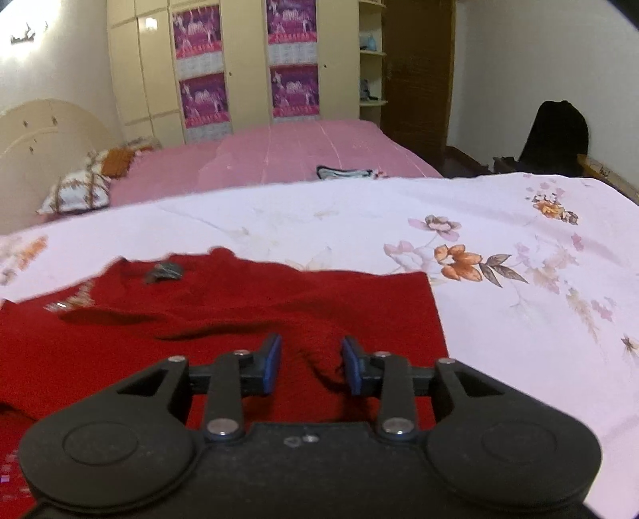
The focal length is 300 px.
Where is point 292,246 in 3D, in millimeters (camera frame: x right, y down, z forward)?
(-18, -24, 291)

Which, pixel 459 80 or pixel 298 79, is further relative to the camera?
pixel 459 80

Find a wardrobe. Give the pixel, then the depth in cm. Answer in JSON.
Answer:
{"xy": [248, 72], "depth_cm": 185.5}

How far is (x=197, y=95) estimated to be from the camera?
6.251ft

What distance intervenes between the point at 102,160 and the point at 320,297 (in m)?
1.85

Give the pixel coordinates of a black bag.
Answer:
(555, 136)

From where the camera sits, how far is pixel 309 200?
0.36m

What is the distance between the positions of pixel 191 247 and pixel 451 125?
124.70 inches

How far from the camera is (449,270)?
0.25m

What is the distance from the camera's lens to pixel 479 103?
6.968ft

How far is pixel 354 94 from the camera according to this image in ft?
6.77

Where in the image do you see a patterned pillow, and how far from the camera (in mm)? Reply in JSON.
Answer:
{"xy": [76, 192], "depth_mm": 991}

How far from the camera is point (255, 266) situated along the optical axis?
0.24 m

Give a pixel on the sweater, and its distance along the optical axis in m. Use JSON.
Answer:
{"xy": [240, 311], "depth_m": 0.184}

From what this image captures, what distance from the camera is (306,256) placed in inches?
10.94

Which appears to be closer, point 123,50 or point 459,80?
point 123,50

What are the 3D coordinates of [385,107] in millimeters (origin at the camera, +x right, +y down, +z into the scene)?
(703, -1538, 2436)

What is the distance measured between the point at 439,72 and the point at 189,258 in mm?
3048

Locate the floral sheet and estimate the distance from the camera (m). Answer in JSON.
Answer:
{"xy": [519, 319], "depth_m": 0.198}

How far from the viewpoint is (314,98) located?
206.3 cm

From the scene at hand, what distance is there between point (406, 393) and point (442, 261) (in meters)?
0.22

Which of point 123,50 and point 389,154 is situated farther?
point 123,50

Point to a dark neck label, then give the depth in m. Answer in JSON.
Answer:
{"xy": [164, 272], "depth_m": 0.254}
